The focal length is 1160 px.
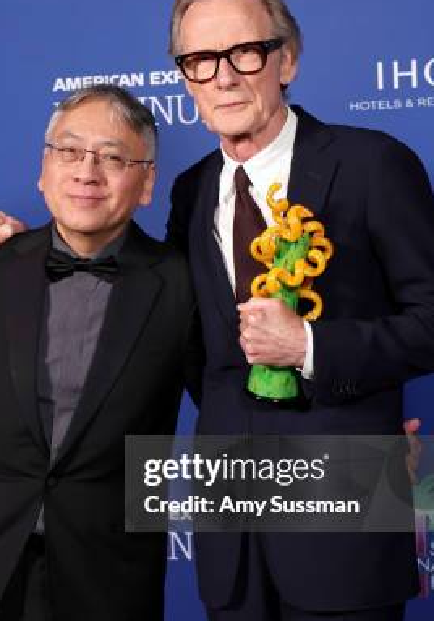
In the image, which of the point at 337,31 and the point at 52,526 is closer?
the point at 52,526

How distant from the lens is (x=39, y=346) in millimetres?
1905

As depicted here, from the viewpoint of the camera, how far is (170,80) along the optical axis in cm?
296

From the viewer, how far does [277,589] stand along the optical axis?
6.06ft

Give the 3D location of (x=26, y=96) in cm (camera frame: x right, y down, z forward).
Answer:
(-50, -57, 306)

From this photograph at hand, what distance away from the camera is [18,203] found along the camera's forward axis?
3.08m

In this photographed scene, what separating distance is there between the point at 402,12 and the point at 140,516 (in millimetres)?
1455

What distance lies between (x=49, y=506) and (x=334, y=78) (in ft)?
4.69

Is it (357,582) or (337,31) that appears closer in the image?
(357,582)

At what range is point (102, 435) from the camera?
1.88 metres

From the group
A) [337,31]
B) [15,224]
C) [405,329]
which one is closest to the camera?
[405,329]

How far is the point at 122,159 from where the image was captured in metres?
1.91

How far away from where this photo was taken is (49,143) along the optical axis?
1.94 m

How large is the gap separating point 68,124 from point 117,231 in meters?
0.20

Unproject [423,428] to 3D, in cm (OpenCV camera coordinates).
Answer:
(51, 29, 285)

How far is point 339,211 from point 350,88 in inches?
42.3

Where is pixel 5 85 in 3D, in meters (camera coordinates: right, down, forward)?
(-0.56, -0.60, 3.07)

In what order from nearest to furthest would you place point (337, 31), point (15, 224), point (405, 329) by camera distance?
point (405, 329) < point (15, 224) < point (337, 31)

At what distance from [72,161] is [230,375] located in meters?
0.44

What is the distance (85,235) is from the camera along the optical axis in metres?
1.95

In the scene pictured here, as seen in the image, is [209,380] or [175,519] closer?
[209,380]

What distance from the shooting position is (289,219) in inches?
66.2

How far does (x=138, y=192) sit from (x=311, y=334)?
0.42m
